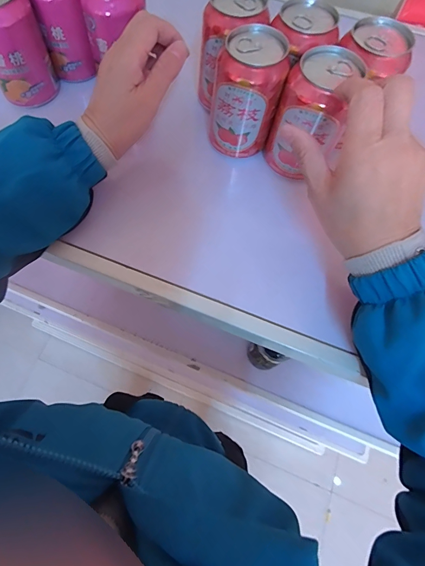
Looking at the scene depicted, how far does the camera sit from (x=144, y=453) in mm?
250

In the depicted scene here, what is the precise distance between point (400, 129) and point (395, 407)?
7.49 inches

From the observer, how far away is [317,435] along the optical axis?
4.079ft

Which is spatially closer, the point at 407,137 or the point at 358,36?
the point at 407,137

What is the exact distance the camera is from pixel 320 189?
26.5cm

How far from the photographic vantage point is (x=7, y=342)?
1.352 meters

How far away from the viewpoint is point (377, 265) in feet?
0.864

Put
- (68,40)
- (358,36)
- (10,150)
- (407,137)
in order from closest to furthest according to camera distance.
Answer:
(407,137) → (10,150) → (358,36) → (68,40)

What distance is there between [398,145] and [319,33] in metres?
0.158

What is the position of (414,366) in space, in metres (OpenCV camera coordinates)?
(0.130, 0.053, 0.250)

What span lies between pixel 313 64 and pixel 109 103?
174mm

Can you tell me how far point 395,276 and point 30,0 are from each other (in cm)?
41.9

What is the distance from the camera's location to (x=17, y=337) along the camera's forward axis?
1366 millimetres

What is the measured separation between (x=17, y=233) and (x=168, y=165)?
190 millimetres

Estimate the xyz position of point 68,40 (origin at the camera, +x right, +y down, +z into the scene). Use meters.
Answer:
(-0.159, -0.267, 0.351)

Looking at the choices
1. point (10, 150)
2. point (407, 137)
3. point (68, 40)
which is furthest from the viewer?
point (68, 40)

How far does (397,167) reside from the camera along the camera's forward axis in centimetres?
23.3

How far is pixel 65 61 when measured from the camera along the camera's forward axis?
1.219 ft

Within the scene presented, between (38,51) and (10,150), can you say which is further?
(38,51)

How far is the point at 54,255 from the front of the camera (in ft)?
1.058

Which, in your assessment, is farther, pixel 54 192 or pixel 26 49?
pixel 26 49

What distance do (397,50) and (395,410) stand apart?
0.960ft

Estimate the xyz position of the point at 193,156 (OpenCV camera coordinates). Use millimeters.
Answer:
(-23, -147, 395)
